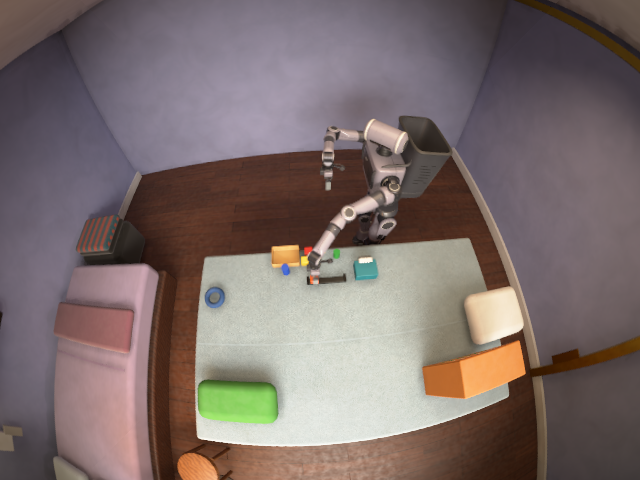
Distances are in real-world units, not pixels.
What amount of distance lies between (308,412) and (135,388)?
1.40 metres

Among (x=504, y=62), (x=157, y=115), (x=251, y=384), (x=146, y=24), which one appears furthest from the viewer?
(x=157, y=115)

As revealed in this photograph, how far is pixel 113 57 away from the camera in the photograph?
63.14 inches

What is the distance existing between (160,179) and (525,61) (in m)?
4.95

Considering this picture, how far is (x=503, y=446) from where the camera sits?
1.38 m

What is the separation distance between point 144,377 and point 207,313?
38.77 inches

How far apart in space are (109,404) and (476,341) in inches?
107.38

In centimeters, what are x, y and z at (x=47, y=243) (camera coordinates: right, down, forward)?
(-283.1, 3.6, 148.3)

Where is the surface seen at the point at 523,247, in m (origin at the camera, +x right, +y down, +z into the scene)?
(2.266, 0.084, 2.145)

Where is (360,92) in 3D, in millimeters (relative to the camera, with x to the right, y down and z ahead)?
(481, -1752, 2595)

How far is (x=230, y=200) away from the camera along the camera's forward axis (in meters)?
2.91

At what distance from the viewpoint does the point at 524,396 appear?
1623 mm

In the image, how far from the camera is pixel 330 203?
9.384 ft

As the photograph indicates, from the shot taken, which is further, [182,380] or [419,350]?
[182,380]

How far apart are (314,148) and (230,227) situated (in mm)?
1591

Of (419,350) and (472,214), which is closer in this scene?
(419,350)

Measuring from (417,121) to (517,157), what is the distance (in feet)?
5.65

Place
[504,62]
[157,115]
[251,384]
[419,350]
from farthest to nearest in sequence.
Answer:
[157,115], [504,62], [419,350], [251,384]

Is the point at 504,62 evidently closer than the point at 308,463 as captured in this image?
No

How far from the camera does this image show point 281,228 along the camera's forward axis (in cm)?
268.9

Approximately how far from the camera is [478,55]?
6.587 feet

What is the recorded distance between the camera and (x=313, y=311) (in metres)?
1.45

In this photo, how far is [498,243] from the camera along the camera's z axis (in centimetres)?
250.0
